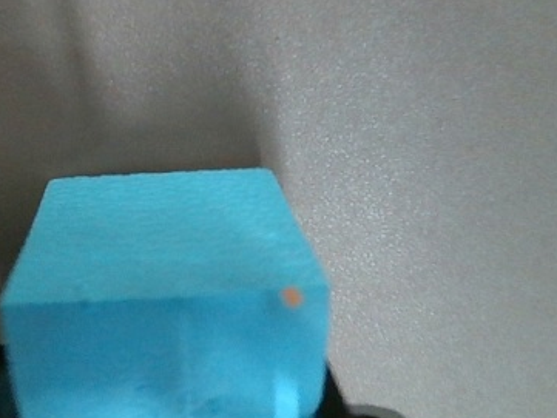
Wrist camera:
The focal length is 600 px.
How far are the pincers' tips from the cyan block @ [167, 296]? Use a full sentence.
The straight-line distance between the gripper tips and the cyan block @ [167, 296] is 61 mm.
